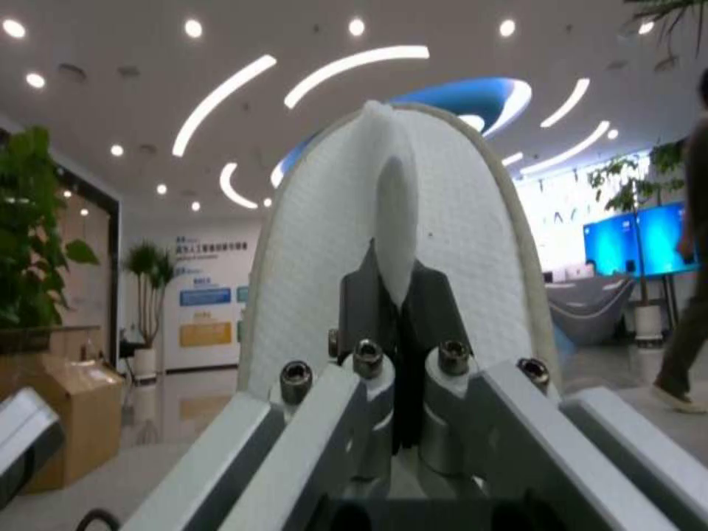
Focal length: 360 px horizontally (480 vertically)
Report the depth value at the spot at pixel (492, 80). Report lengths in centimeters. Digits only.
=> 416.0
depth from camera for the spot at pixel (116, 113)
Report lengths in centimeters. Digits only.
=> 428.3
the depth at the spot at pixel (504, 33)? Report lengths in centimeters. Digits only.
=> 361.3
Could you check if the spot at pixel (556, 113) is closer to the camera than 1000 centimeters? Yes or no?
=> Yes
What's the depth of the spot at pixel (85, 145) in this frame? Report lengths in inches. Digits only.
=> 186.8
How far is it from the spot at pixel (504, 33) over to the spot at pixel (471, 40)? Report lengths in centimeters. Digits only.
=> 32.3
